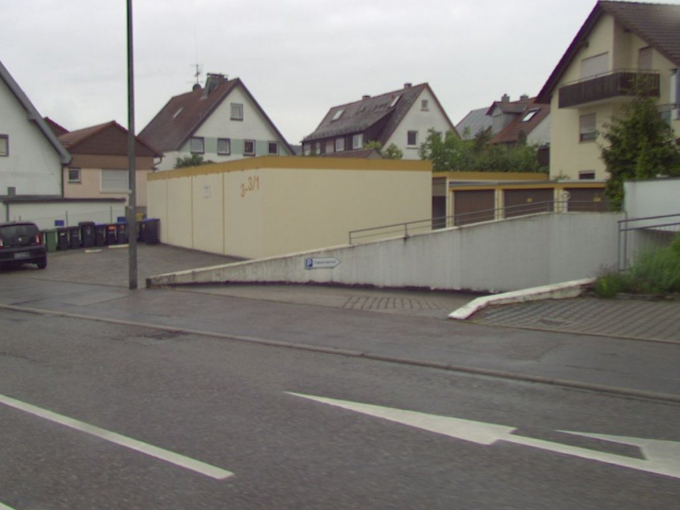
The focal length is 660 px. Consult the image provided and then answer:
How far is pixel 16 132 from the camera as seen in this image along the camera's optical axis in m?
31.1

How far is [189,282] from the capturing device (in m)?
13.6

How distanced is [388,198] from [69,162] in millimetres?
20372

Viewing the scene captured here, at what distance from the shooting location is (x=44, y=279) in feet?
54.5

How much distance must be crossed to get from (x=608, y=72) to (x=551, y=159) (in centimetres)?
561

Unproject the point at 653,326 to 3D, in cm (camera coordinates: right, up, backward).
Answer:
(386, -85, -893)

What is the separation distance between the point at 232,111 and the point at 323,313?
37.4 metres

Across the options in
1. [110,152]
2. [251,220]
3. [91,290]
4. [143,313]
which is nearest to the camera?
[143,313]

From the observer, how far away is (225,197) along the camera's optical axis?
2083 centimetres

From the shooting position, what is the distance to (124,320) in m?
10.2

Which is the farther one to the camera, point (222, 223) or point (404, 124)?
point (404, 124)

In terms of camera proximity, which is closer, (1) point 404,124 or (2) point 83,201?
(2) point 83,201

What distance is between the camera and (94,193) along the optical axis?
34.8 metres

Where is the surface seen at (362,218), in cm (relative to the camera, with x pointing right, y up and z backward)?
(62, 107, -2021)

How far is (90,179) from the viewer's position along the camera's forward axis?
1362 inches

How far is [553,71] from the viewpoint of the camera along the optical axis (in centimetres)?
3537

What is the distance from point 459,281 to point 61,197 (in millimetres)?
24084

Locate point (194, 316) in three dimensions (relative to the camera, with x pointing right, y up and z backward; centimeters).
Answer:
(-230, -94, -1032)

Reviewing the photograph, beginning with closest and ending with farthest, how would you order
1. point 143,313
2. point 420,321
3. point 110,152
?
point 420,321 → point 143,313 → point 110,152

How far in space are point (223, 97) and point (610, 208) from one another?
2966 cm

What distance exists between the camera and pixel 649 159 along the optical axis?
19188 mm

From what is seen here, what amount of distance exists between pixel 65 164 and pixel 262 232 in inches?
771

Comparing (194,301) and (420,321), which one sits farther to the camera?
(194,301)
